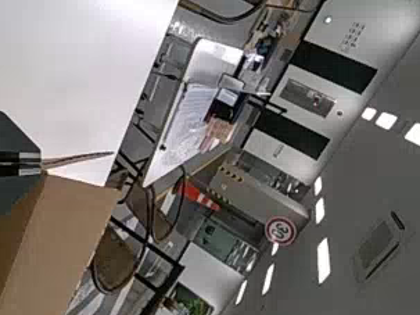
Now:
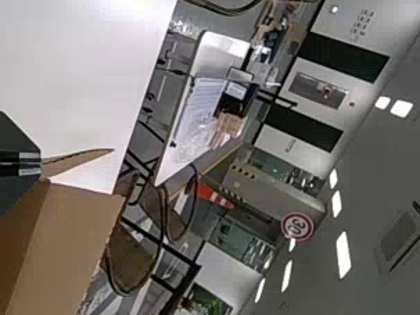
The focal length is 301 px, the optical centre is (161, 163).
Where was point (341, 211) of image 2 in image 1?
[324, 218]
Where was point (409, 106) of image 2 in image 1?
[394, 118]
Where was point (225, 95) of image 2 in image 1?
[216, 100]
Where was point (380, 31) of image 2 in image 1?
[370, 44]
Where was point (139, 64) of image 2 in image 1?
[133, 72]
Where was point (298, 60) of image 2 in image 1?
[290, 67]
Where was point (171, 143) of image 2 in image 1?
[161, 146]
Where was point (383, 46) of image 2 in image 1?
[372, 59]
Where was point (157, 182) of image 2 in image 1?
[145, 183]
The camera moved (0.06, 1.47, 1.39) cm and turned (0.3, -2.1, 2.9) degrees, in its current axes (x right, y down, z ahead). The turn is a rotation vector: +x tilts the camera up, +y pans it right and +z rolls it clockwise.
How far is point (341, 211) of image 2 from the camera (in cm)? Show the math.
In image 1: (324, 218)
Lens distortion: small
Corrected for the turn = (324, 218) rotated by (-0.3, 2.1, -2.9) degrees = (341, 212)
Shift in y = 212 - 211 = 1 px, too small to triangulate
Depth by eye ~ 620.3 cm
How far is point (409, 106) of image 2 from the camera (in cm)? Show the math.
In image 1: (394, 118)
Lens distortion: small
Corrected for the turn = (394, 118) rotated by (-0.3, 2.1, -2.9) degrees = (409, 106)
Shift in x = 409 - 409 = 0 px, too small to triangulate
Depth by eye ~ 563.5 cm
